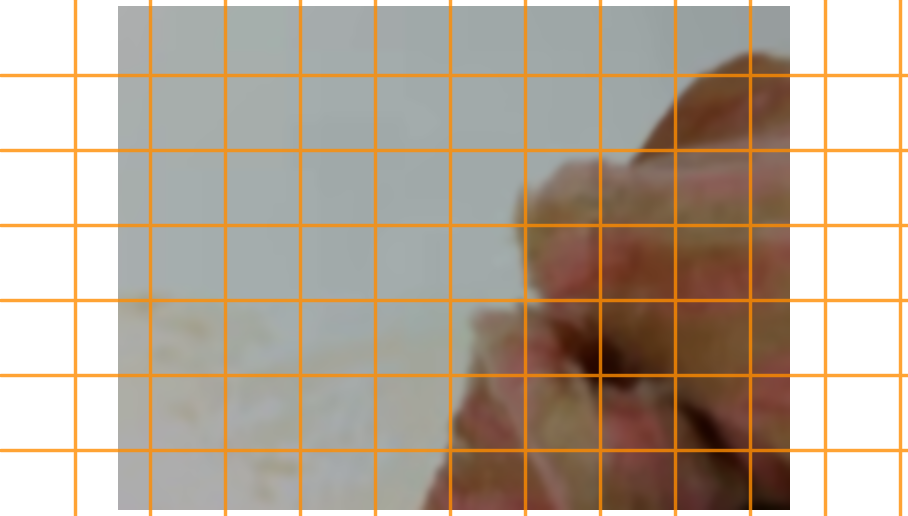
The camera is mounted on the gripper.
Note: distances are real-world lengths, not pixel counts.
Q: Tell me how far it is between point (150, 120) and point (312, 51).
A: 5.3 centimetres.
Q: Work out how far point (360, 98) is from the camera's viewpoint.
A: 33.9 centimetres.
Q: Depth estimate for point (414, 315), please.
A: 33.0 centimetres.
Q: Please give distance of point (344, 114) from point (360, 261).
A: 4.5 centimetres.
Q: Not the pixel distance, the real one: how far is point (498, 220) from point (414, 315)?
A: 3.9 centimetres.
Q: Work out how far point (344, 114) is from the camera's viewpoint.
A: 33.7 centimetres.
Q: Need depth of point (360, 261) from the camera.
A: 32.9 centimetres.
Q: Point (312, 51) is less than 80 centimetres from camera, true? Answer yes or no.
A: Yes.
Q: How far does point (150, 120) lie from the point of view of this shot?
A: 32.2 centimetres.
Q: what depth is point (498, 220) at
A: 34.2 centimetres.
